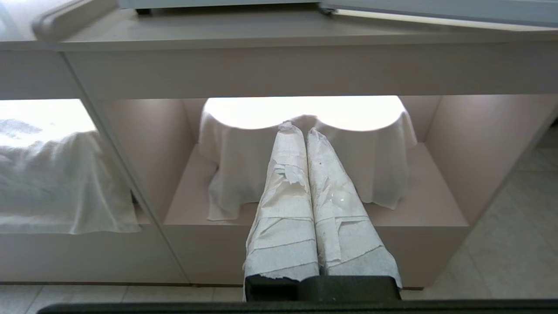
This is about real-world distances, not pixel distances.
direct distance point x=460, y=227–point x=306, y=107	52.1 cm
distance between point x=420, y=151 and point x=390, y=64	61.1 cm
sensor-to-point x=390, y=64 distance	44.9 cm
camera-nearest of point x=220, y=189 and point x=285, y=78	Point x=285, y=78
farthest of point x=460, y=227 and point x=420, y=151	Point x=420, y=151
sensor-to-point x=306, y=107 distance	70.0 cm
